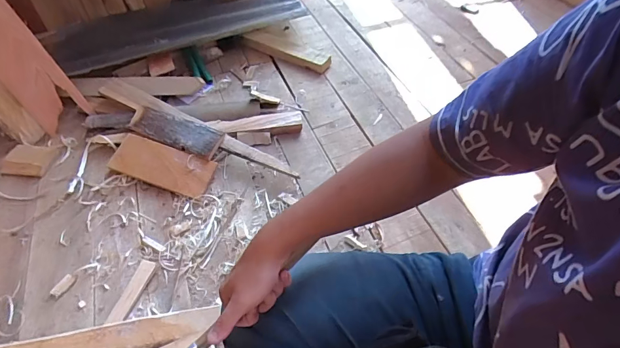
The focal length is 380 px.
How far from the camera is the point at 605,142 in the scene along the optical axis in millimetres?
228

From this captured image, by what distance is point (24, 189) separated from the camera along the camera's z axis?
86.8cm

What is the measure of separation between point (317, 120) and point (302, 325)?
1.971 ft

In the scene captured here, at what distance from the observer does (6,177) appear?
0.89 m

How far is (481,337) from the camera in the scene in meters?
0.39

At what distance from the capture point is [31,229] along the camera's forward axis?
2.597 feet

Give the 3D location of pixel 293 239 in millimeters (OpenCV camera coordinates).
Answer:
(-18, 71, 413)

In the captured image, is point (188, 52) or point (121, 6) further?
point (121, 6)

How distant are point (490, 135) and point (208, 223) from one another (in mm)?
582

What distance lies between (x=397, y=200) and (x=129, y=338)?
500mm

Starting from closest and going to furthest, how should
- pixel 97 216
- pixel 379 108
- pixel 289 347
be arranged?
pixel 289 347 → pixel 97 216 → pixel 379 108

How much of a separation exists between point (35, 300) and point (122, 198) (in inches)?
9.52

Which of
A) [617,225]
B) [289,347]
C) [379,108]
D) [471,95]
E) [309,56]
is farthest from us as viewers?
[309,56]

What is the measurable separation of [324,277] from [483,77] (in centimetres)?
29.8

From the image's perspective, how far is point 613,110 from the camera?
0.22m

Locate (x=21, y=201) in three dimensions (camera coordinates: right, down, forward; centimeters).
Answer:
(-64.4, 6.2, 84.8)

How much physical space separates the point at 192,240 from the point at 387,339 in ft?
1.44

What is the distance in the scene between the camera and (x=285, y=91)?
105.4 cm

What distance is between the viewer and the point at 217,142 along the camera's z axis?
86.4 cm

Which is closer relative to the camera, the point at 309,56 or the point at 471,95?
the point at 471,95

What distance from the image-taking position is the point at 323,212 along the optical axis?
0.41 metres

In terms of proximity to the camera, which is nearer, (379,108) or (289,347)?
(289,347)

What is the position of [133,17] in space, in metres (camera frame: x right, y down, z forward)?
(-0.597, -0.529, 1.283)
